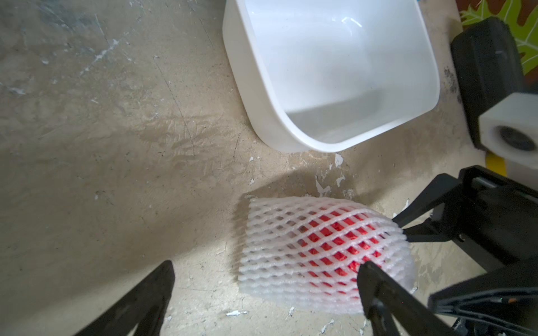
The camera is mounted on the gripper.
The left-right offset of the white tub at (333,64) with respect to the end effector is 3.3 in right.
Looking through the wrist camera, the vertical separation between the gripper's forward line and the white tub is 3.4 in up.
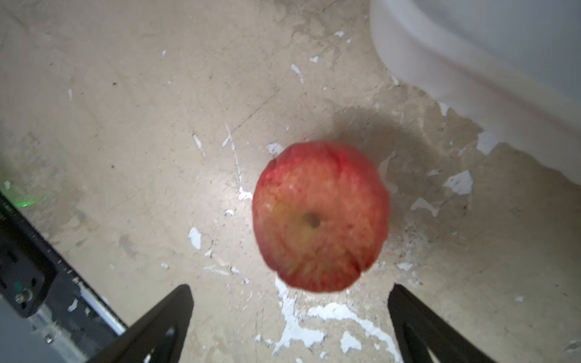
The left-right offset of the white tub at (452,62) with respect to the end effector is 1.9 in right.
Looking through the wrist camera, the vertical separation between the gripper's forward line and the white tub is 3.6 in up.
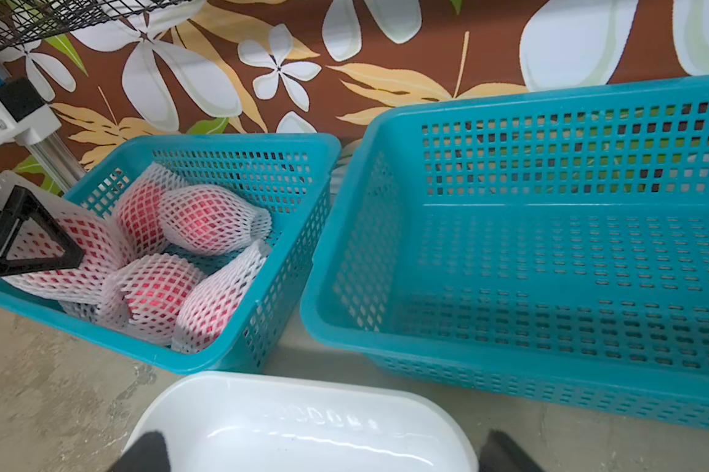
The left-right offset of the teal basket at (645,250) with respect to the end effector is 10.9 in right.
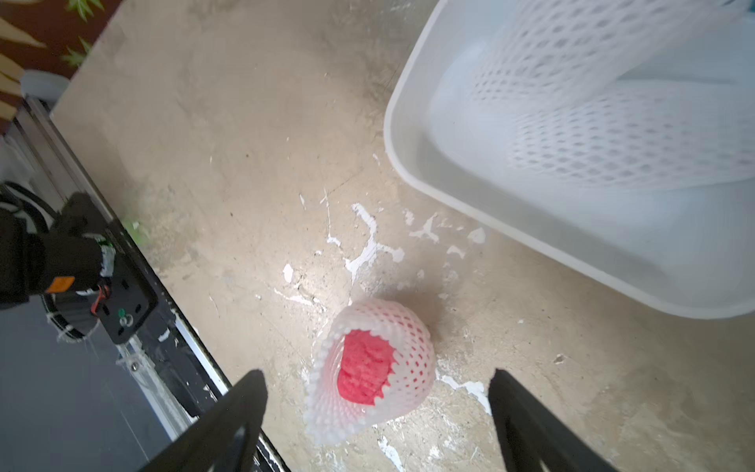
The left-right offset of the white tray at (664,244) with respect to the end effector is 8.5 in right.
